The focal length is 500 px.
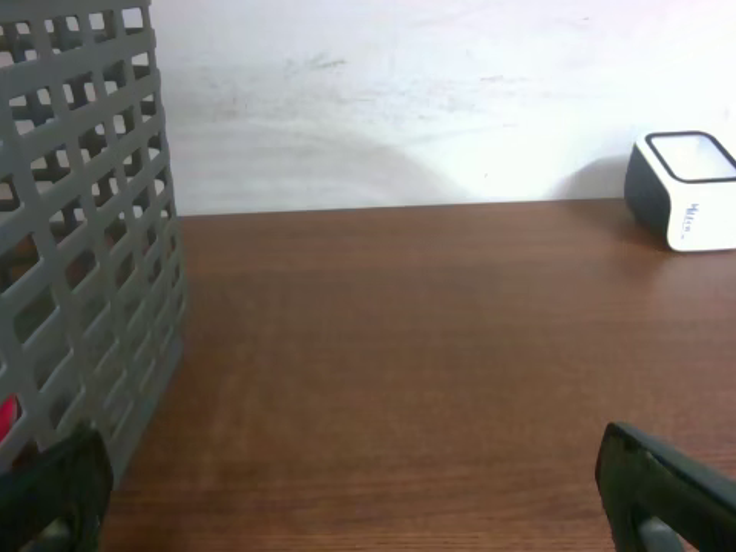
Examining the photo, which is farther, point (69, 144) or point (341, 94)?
point (341, 94)

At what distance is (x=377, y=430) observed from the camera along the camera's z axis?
0.319 metres

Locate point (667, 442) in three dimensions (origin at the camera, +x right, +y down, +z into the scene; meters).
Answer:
(0.181, 0.101, 0.302)

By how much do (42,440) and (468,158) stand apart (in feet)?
1.732

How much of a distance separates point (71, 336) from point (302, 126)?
1.427 ft

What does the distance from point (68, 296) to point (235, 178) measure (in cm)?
44.2

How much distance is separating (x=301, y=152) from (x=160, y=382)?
35.9 centimetres

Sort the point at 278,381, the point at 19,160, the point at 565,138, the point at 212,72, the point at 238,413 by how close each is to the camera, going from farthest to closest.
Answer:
the point at 565,138 > the point at 212,72 > the point at 278,381 > the point at 238,413 > the point at 19,160

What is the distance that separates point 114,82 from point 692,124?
0.611 m

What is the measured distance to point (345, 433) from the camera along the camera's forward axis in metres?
0.319

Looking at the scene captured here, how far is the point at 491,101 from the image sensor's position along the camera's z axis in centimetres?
57.2

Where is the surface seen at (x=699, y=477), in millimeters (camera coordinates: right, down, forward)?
(47, 29, 71)

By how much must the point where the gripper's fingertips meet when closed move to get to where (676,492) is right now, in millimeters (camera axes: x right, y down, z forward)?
(49, -2, -22)

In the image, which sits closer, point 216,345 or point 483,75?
point 216,345

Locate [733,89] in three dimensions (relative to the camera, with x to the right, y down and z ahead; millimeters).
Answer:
(409, -209, 561)

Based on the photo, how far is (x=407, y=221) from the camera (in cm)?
59.0

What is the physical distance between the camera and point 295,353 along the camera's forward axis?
1.279 ft

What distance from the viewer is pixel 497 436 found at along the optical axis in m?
0.313

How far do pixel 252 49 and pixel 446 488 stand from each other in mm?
485

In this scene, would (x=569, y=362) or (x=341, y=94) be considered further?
(x=341, y=94)

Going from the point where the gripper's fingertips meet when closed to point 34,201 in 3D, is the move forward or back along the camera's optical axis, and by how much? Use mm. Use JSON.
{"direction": "forward", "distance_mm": 87}

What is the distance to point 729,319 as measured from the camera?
1.324 feet

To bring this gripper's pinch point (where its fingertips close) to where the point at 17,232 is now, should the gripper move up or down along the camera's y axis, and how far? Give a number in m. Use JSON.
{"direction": "up", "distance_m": 0.050}

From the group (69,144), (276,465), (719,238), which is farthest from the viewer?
(719,238)

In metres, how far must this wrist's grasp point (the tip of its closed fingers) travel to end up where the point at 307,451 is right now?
0.227

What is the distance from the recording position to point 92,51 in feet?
0.720

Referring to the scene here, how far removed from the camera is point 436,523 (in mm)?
263
